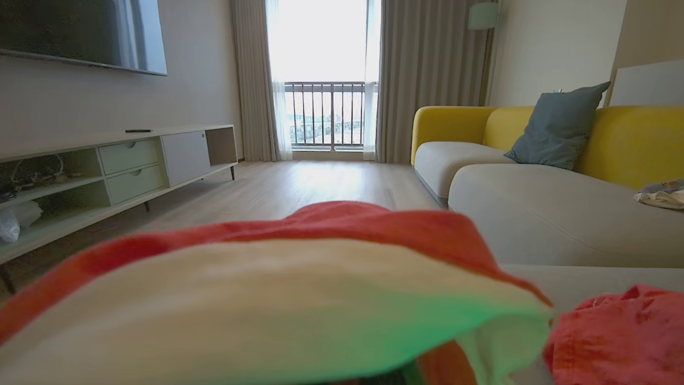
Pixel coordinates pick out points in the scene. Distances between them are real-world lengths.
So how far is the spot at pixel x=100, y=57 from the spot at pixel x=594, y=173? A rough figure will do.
254 cm
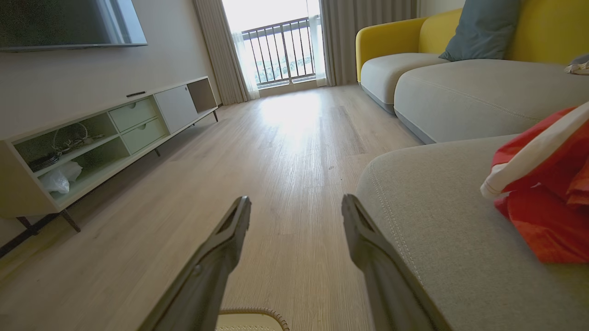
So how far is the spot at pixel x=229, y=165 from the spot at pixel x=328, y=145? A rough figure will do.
64 cm
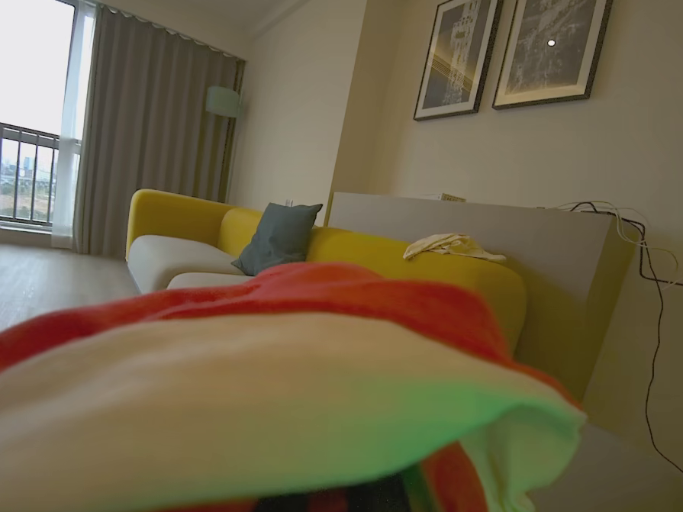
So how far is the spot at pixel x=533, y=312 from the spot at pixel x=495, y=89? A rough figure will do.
105 cm
